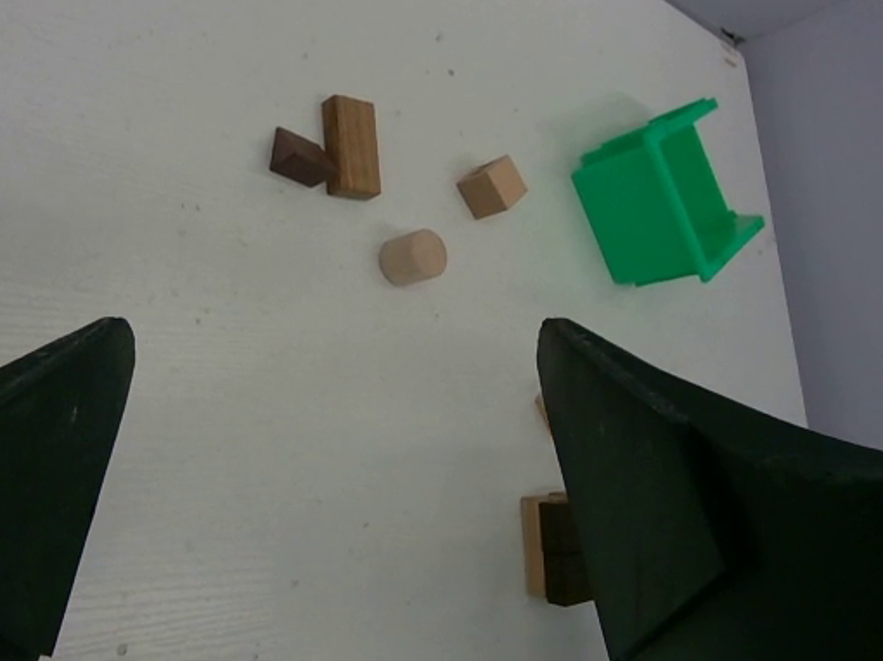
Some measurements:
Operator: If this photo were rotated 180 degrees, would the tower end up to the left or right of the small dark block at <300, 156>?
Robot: Left
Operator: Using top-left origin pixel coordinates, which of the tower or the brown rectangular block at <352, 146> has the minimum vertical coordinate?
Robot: The brown rectangular block
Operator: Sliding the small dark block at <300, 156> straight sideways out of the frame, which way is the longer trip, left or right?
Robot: Right
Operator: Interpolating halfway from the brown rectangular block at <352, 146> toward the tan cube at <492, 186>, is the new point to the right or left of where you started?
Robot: Right
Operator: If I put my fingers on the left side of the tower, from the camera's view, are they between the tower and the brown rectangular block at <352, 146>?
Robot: Yes
